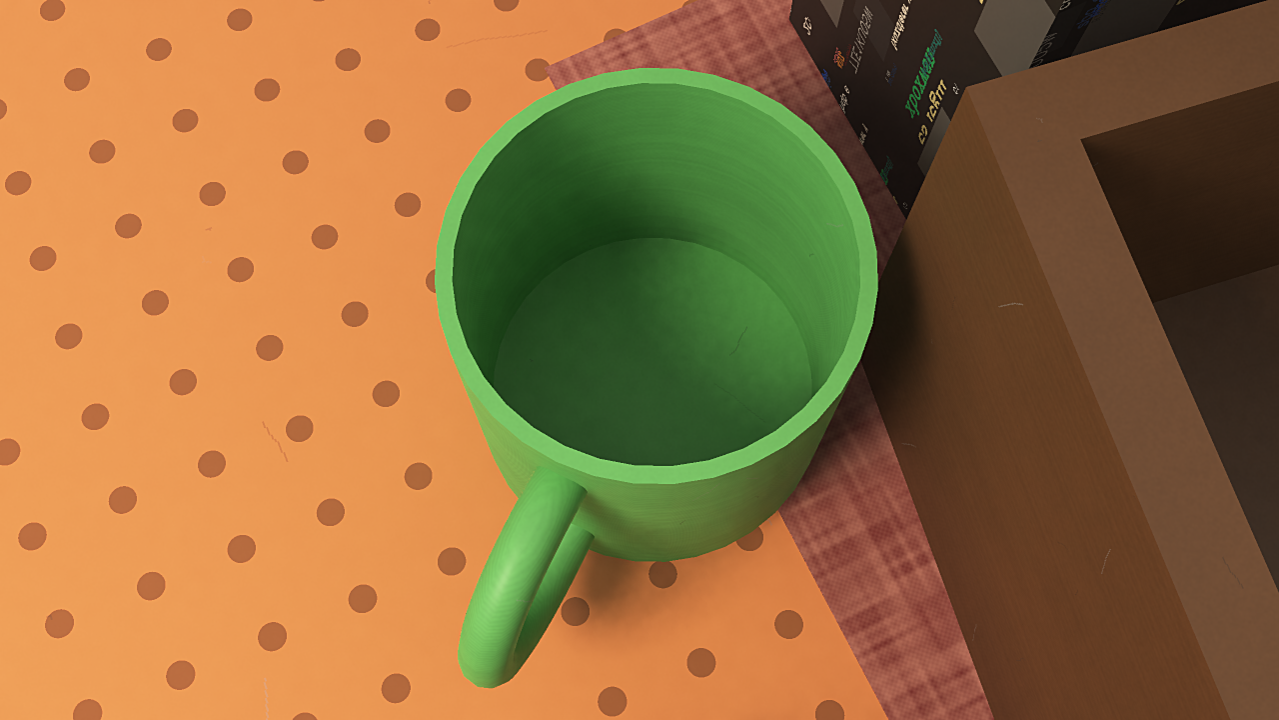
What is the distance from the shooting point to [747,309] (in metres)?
0.328

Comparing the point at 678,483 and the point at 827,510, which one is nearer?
the point at 678,483

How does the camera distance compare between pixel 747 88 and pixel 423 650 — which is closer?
pixel 747 88

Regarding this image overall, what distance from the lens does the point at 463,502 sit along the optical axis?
32.0cm

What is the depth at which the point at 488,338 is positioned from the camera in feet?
1.010

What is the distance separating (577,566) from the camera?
0.295 metres

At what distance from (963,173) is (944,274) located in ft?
0.092

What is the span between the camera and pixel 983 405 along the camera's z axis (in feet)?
0.826

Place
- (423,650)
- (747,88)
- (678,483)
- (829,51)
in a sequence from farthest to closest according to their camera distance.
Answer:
(829,51) > (423,650) > (747,88) > (678,483)

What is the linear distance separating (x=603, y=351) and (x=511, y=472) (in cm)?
4.6

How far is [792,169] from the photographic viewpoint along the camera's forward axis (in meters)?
0.272

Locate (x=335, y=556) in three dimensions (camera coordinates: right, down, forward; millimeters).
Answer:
(-65, 42, 317)

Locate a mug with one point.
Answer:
[644,328]

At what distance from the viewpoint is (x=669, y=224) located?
0.325 metres

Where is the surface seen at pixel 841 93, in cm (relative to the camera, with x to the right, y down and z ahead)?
(4.7, -6.1, 34.1)

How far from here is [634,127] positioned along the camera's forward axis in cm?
27.9

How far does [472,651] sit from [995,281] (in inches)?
4.21

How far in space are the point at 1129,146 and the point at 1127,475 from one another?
5.4 centimetres
